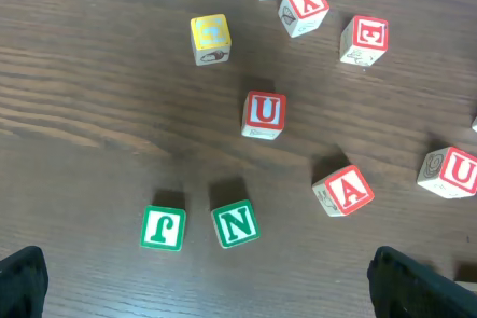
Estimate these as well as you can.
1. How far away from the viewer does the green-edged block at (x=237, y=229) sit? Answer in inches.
10.1 in from the camera.
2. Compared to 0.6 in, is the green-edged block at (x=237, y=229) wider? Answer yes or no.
Yes
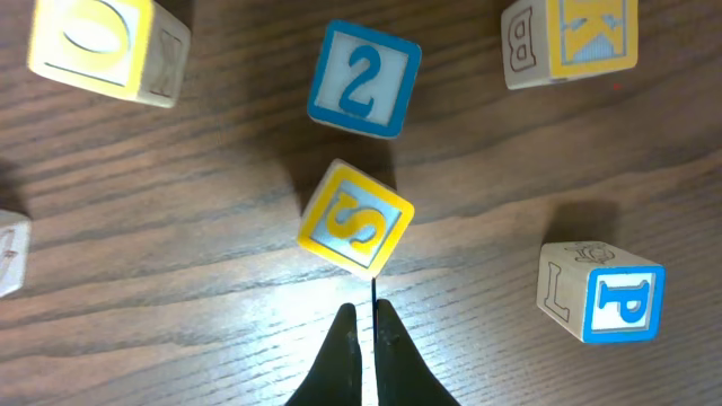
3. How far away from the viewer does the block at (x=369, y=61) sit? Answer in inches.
4.4 in from the camera.
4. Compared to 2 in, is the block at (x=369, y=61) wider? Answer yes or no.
No
